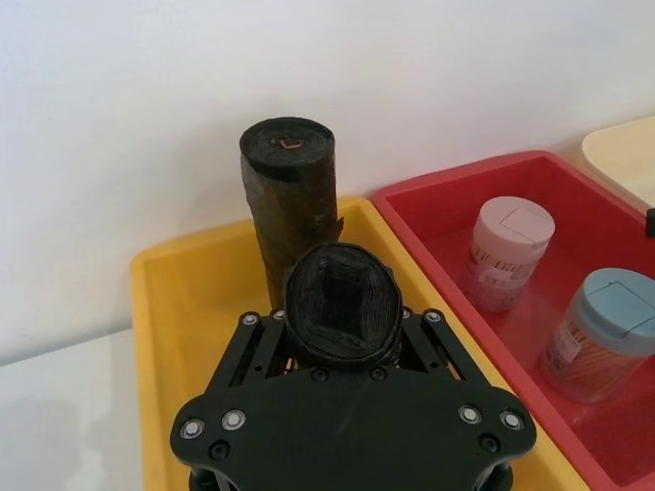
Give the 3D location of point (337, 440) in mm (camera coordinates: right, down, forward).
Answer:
(2, 44, 94)

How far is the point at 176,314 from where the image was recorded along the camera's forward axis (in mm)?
307

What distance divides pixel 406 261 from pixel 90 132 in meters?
0.206

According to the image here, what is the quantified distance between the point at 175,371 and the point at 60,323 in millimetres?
112

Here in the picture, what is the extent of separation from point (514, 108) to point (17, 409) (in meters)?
0.438

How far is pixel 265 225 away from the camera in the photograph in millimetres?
212

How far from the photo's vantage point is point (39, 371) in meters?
0.297

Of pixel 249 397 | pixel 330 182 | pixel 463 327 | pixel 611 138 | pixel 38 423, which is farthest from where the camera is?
pixel 611 138

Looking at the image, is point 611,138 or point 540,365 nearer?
point 540,365

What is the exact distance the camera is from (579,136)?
385 millimetres

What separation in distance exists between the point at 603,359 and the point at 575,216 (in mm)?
156

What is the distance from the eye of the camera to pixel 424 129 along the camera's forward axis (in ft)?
1.028

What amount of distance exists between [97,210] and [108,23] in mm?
112

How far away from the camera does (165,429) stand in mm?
197

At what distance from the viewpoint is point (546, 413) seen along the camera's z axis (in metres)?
0.195

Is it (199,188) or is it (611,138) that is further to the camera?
(611,138)

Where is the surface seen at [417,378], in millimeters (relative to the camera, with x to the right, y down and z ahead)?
(24, 35, 110)

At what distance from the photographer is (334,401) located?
103 millimetres

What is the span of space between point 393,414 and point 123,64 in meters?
0.217

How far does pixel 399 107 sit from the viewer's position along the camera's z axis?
0.293 metres

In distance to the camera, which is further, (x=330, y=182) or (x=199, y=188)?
(x=199, y=188)

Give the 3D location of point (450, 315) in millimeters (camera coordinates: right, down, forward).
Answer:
(72, 39, 239)

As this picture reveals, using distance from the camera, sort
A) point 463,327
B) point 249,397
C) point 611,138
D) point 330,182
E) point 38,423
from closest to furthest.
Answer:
point 249,397 < point 330,182 < point 463,327 < point 38,423 < point 611,138
